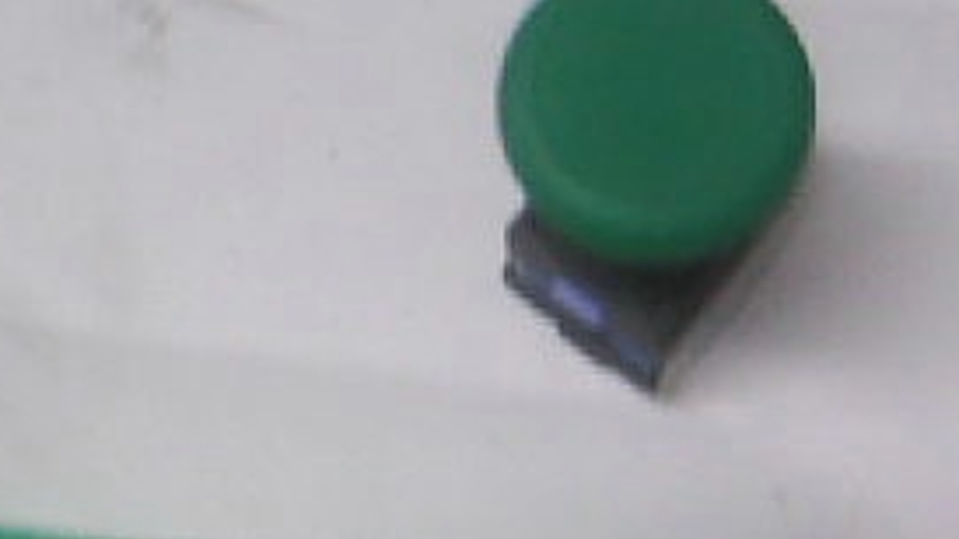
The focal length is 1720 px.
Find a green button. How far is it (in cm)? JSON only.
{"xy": [656, 99], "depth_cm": 20.4}
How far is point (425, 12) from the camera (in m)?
0.285
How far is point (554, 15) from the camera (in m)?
0.207
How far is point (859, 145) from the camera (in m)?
0.281
